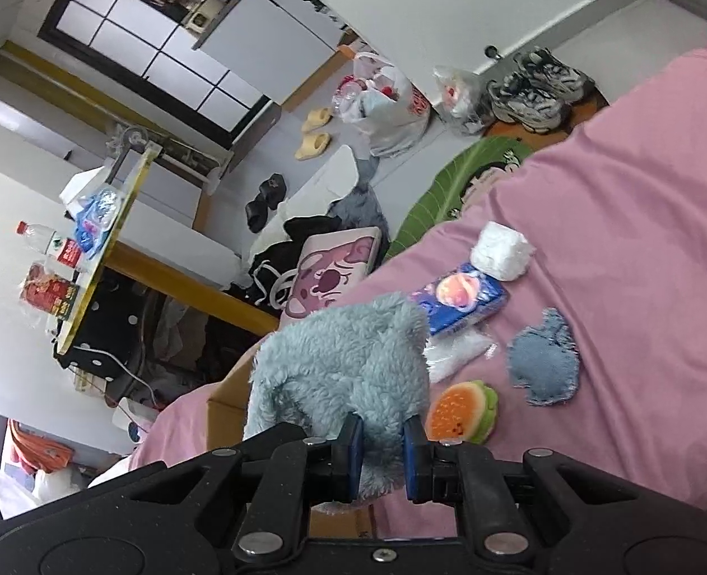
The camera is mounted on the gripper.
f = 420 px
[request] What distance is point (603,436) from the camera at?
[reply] In this image, the depth of point (603,436) is roughly 0.7 feet.
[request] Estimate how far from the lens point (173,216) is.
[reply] The distance from the camera to point (173,216) is 8.3 feet.
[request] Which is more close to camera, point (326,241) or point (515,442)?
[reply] In the comparison between point (326,241) and point (515,442), the closer to the camera is point (515,442).
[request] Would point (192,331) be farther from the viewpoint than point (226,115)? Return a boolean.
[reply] False
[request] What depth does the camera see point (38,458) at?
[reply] The distance between the lens and point (38,458) is 5.4 feet.
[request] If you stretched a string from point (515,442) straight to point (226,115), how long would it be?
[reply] From point (515,442) to point (226,115) it is 10.1 feet.
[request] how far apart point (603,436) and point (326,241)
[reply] Between point (603,436) and point (326,241), the distance is 3.6 feet.
